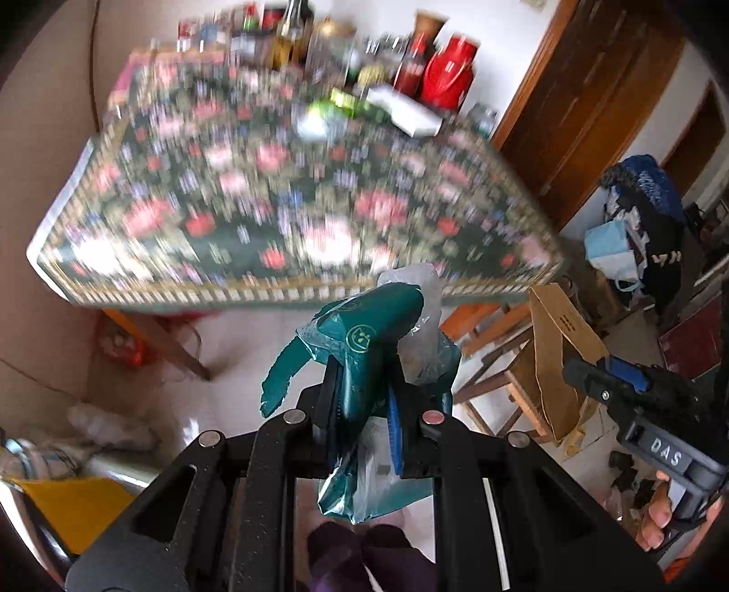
Q1. How far from point x=295, y=318 is point x=333, y=236? (in cm)
A1. 78.0 cm

Q2. In this image, is point x=456, y=411 over 130 cm away from the camera? True or false?
A2. false

Q3. Give me the range from the camera to point x=417, y=389. (in cm)
A3. 9.2 cm

Q4. What's the camera depth reading for point x=333, y=236? (in cm)
A4. 25.1 cm

Q5. Is point x=295, y=318 further back in the scene than point x=575, y=318? True or false?
A5. true

Q6. Can you tell me whether point x=582, y=349 or point x=267, y=160 is closer to the camera?
A6. point x=582, y=349

